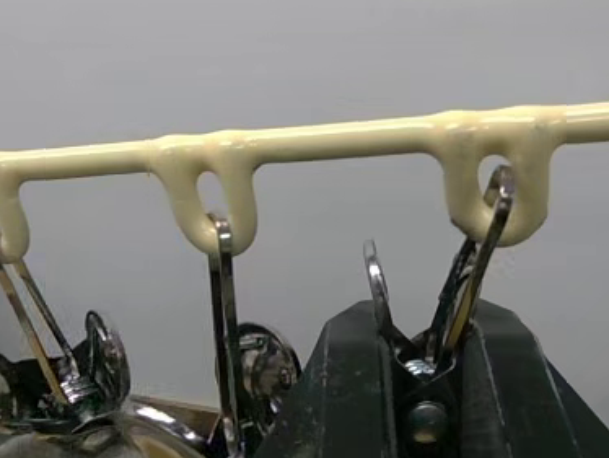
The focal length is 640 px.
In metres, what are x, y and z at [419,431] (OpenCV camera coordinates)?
(0.015, 0.027, 0.083)

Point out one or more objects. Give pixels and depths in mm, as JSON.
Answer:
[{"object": "end metal clip", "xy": [464, 279], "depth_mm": 87}]

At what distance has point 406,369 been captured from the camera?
3.37 inches

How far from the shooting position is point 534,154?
82mm

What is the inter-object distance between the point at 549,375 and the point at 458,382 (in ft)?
0.046

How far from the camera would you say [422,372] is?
0.085m

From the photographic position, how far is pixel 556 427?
0.215 ft

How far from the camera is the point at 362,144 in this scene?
0.286 feet

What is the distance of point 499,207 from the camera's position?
0.275 feet

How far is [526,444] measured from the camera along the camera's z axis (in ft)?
0.208

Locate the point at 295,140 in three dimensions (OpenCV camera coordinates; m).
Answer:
(-0.001, -0.012, 0.092)

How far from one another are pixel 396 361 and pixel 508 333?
1.6 centimetres

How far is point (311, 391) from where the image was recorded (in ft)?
0.245

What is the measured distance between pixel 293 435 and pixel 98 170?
59 millimetres
